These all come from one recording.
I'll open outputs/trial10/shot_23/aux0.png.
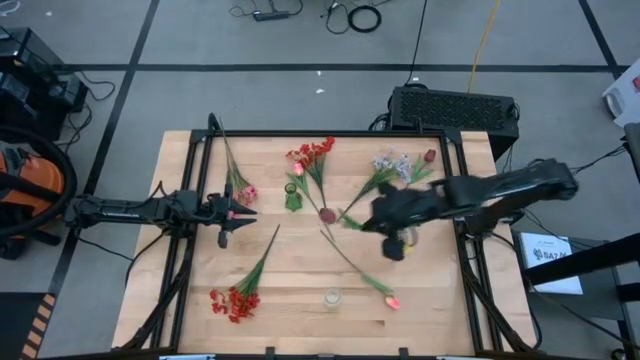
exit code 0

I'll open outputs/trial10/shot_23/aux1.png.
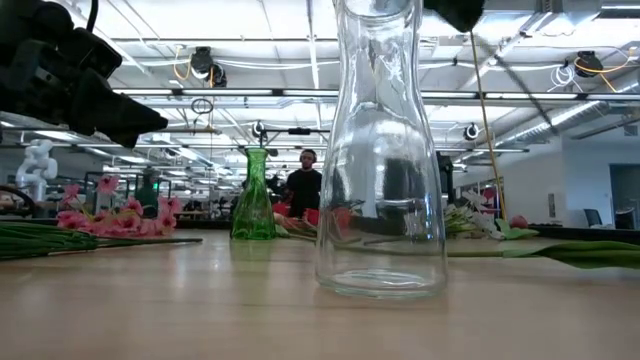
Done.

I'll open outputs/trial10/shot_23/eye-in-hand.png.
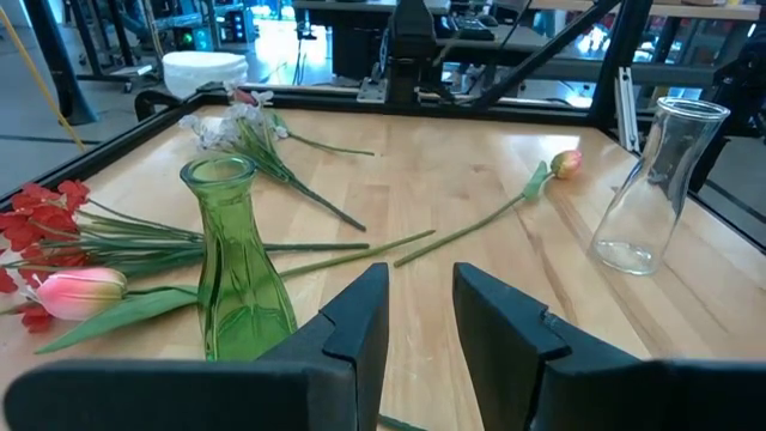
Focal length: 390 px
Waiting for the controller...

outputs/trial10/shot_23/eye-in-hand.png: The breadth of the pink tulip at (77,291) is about 0.032 metres.
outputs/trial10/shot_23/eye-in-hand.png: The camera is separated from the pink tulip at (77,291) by 0.245 metres.
